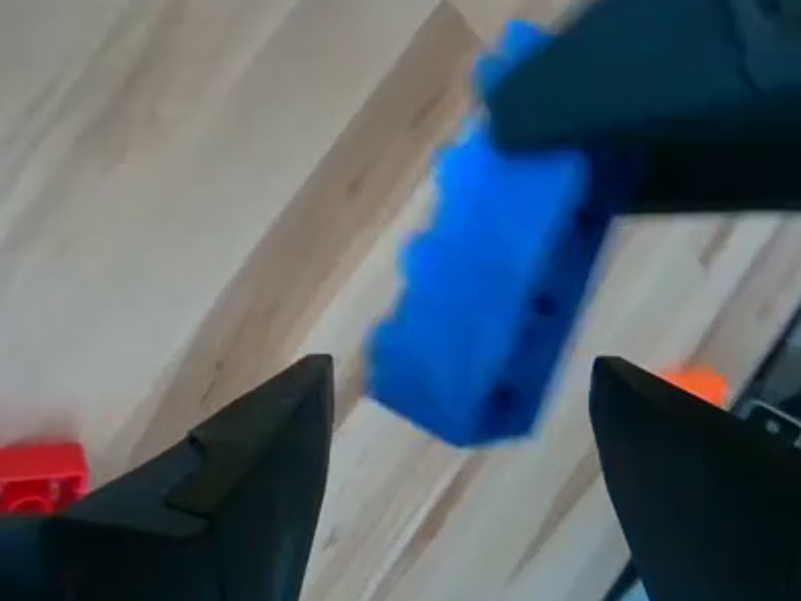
By my estimate, the red block at (35, 478) is 21 cm from the camera.
The in-plane displacement between the gripper axis and the red block at (35, 478) amounts to 14 cm left and 8 cm down.
